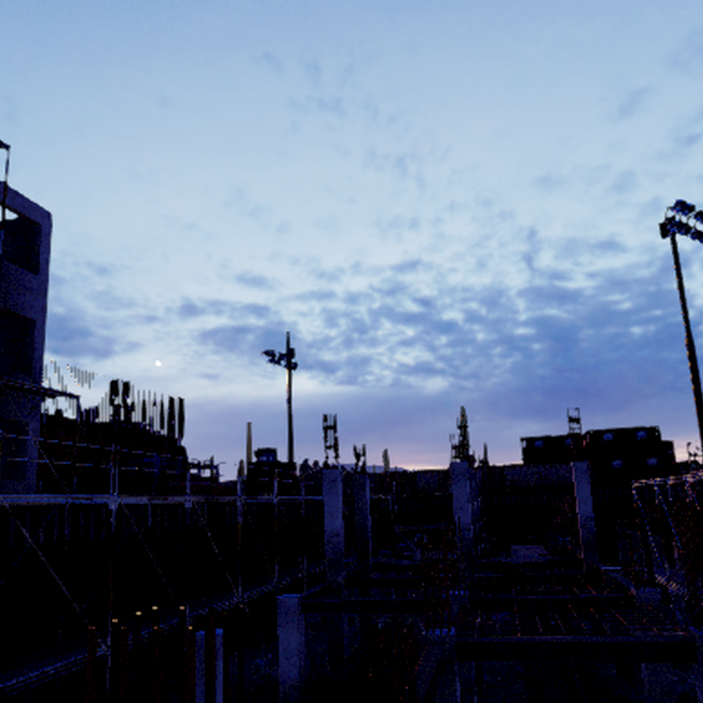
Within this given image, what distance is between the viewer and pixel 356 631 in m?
28.4

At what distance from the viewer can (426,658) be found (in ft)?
32.3

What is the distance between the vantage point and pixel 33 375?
2263 cm

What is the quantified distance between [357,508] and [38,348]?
15037 mm

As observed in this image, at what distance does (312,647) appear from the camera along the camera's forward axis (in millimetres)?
25230

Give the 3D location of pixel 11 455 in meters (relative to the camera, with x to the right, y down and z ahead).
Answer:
(-12.91, 4.11, 22.39)

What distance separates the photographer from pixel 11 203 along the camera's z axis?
2284 cm

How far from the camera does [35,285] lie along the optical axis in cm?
2340

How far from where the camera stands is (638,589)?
48.0ft

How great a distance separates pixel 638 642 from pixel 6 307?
2247 cm

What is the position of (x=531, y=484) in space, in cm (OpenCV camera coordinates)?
(1623, 1210, 5043)

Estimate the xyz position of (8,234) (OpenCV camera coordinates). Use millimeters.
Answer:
(-14199, -4708, 25061)

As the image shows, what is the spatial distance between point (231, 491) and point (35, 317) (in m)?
12.0

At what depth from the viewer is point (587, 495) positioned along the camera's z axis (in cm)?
2452

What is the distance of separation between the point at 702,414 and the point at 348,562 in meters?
20.9

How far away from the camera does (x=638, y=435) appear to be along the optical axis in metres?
51.5
